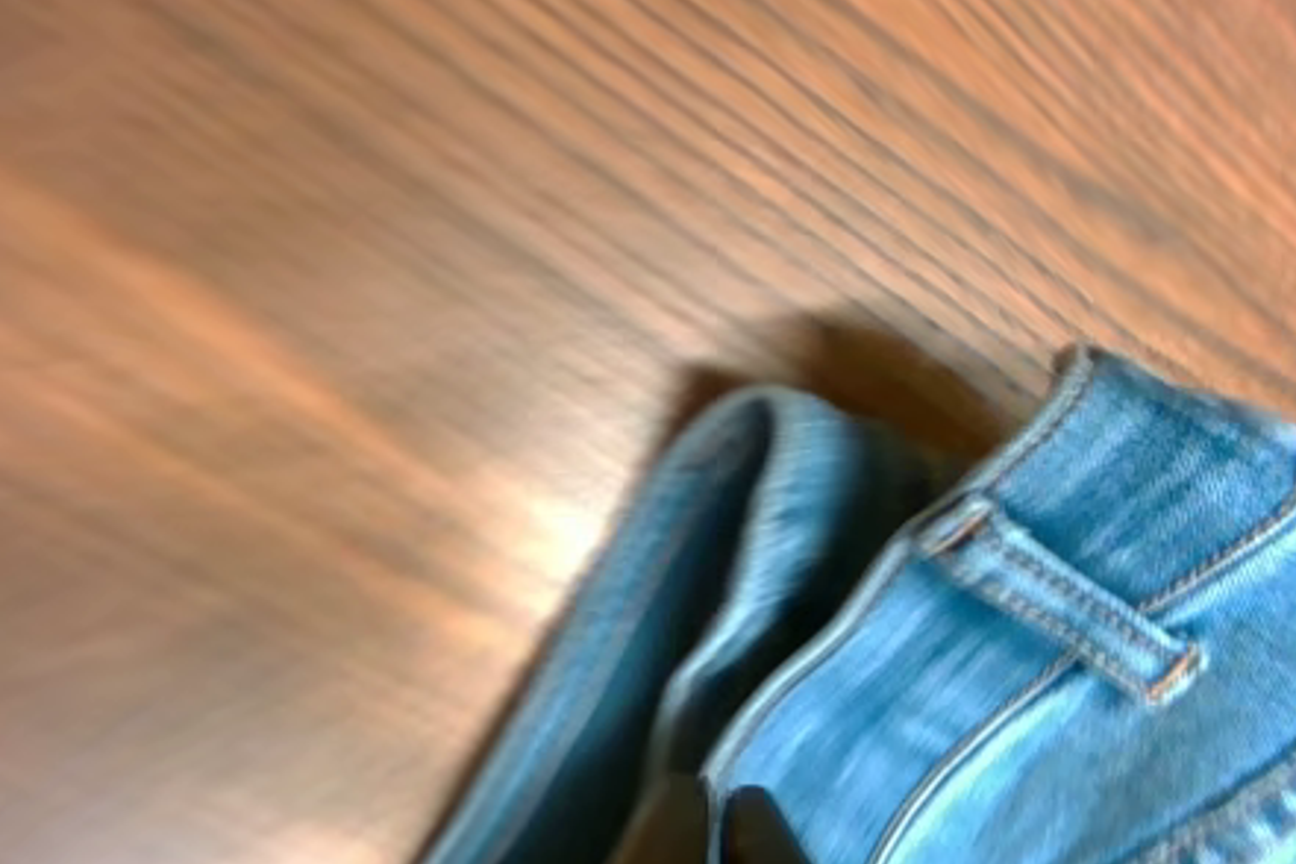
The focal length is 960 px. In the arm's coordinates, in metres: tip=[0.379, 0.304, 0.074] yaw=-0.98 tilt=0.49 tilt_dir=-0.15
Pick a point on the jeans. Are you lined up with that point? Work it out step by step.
Jeans: at (1182, 747)
Spot straight below the gripper: (563, 626)
Gap right in the image ≈ 0.095 m
Gap up in the image ≈ -0.017 m
Image right, in the arm's axes = (cos(yaw), sin(yaw)) = (cos(-0.98), sin(-0.98)) = (0.557, -0.830)
Image up, in the arm's axes = (-sin(yaw), cos(yaw)) = (0.830, 0.557)
Move = gap right * image right + gap up * image up = 0.095 * (0.557, -0.830) + (-0.017) * (0.830, 0.557) = (0.039, -0.088) m
Goal = tip + move = (0.379, 0.304) + (0.039, -0.088) = (0.418, 0.216) m
Length of the move = sqrt(0.039^2 + (-0.088)^2) = 0.096 m
Lined up (within 0.02 m)? 0.096 >= 0.02, so no
